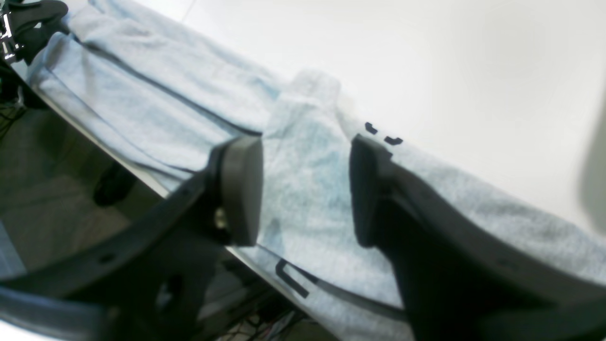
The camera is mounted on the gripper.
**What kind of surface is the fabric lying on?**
It is lying on a plain white surface, near its edge.

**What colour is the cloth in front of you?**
The cloth is a pale grey-blue.

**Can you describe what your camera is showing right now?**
Two dark, blurry gripper fingers are in front of a crumpled piece of light fabric spread along the edge of a white surface, with a dark, cluttered area below.

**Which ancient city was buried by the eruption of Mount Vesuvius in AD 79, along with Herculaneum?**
Pompeii

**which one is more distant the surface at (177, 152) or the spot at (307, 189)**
The surface at (177, 152).

